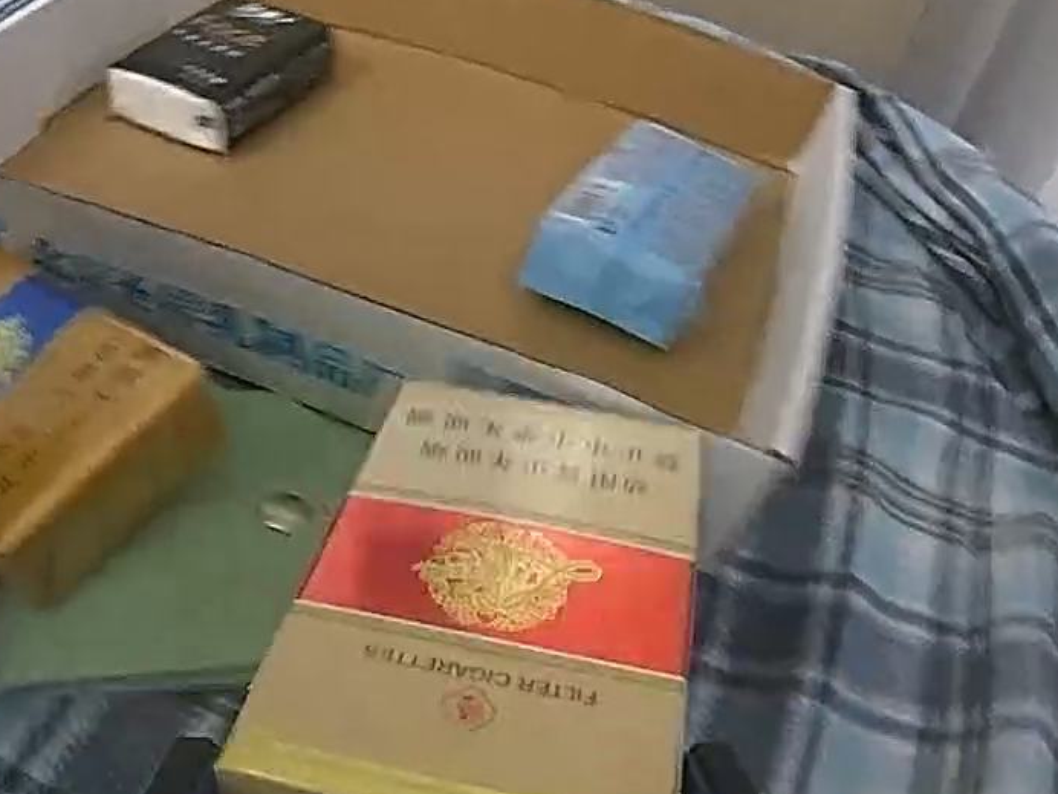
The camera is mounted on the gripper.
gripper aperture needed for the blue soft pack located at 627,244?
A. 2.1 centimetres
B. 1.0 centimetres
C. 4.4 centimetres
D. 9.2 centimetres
C
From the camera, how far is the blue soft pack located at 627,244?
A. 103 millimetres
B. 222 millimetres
B
